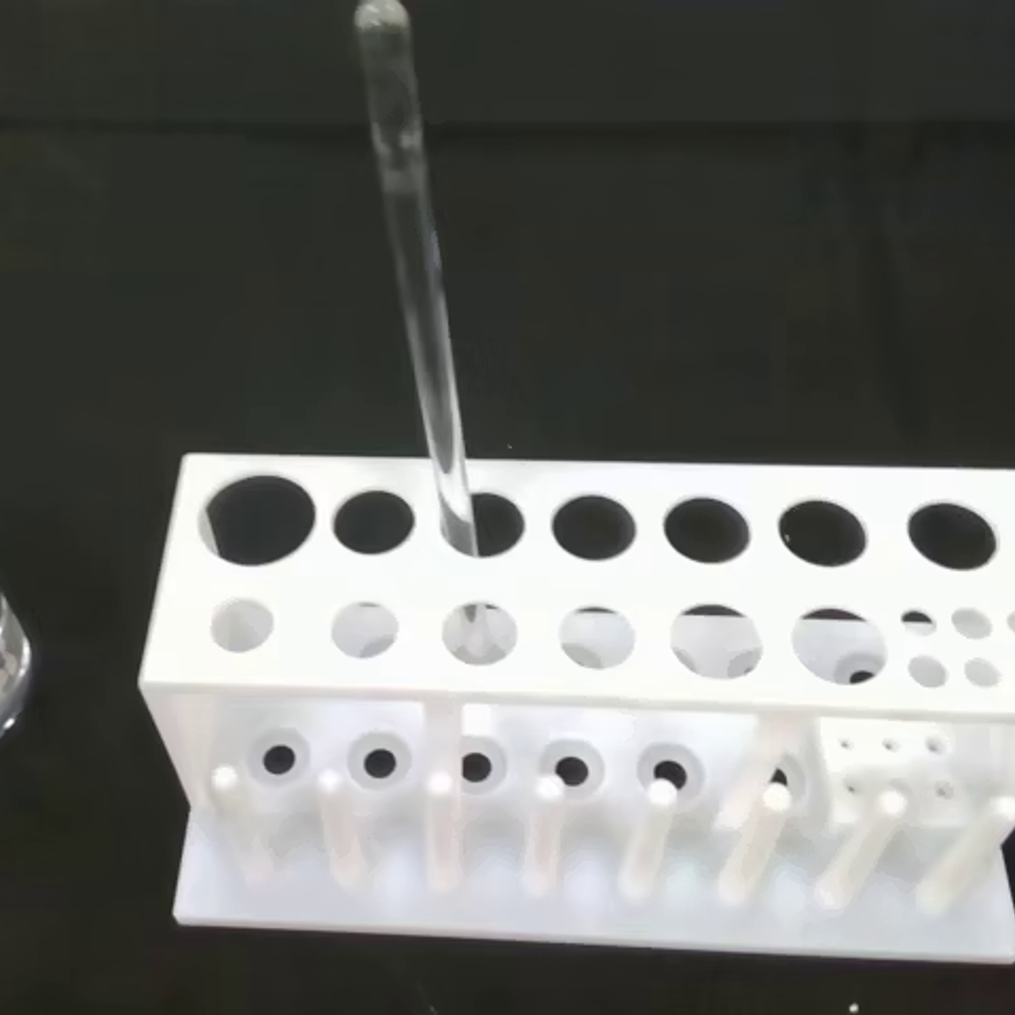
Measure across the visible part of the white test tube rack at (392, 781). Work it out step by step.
True size ≈ 13.1 cm
Edge pixels: (591, 941), (606, 463)
Size in the image = √((606 − 591)² + (941 − 463)²) = 478 px
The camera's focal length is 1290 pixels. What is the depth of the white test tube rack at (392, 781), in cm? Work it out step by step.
Distance from the camera = focal length × true size ÷ size in the image = 1290 × 13.1 ÷ 478 = 35.4 cm
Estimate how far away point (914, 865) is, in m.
0.350
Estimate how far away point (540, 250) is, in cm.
51.4
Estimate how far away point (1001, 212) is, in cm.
51.4
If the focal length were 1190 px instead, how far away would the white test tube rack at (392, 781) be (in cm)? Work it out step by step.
Distance from the camera = focal length × true size ÷ size in the image = 1190 × 13.1 ÷ 478 = 32.6 cm
